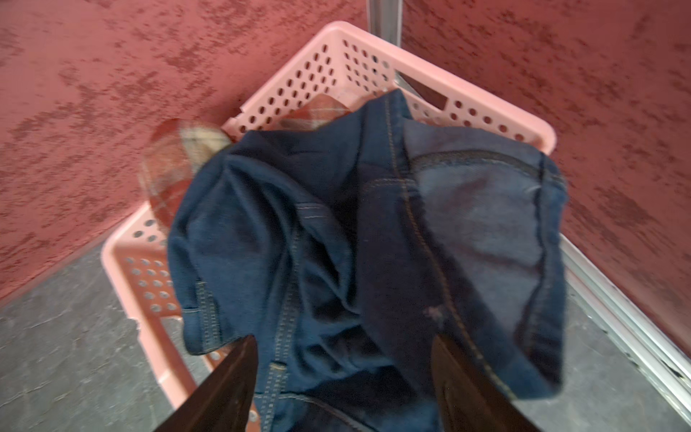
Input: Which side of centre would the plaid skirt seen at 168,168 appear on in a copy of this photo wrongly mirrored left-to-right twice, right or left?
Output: Left
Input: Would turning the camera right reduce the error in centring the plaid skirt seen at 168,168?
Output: No
